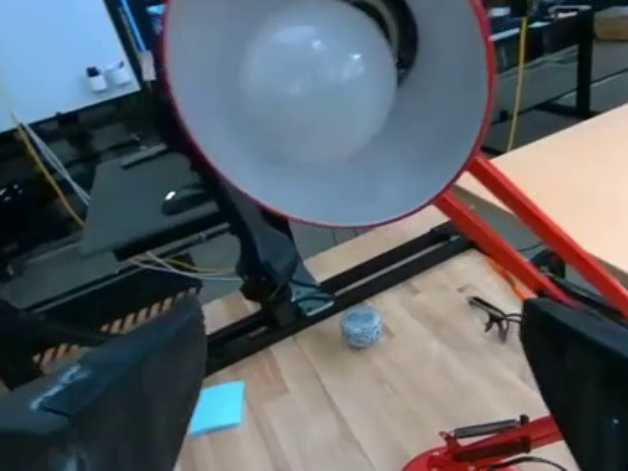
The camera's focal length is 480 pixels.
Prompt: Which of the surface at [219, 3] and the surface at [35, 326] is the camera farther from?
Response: The surface at [35, 326].

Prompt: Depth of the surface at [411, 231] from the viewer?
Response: About 965 millimeters.

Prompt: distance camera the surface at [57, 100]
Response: About 2724 millimeters.

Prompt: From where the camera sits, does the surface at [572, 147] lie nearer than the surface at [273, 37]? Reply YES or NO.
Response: NO.

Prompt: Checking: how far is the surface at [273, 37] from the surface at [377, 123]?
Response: About 51 millimeters.

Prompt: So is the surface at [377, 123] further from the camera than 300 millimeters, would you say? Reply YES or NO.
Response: NO.

